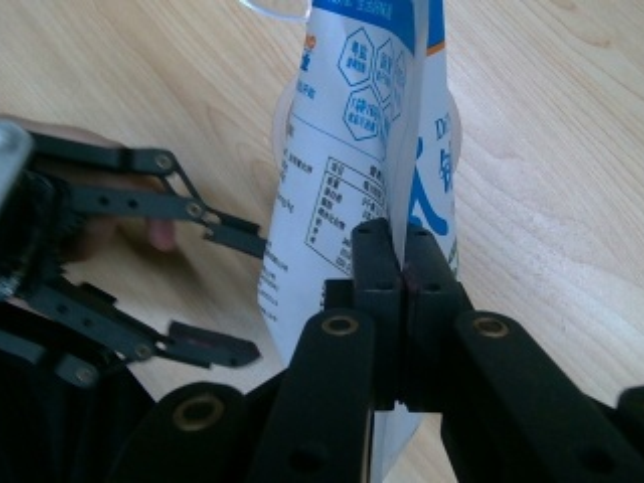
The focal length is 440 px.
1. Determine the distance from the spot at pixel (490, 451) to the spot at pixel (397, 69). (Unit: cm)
8.5 centimetres
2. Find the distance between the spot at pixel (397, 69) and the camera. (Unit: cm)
The spot at pixel (397, 69) sits about 10.6 centimetres away.
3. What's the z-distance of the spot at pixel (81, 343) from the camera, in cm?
18.3 centimetres or so.
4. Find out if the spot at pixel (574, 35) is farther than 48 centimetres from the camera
nope
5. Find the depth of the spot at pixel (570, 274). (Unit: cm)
25.8 centimetres, roughly.
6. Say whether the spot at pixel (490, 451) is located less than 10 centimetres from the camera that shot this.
yep
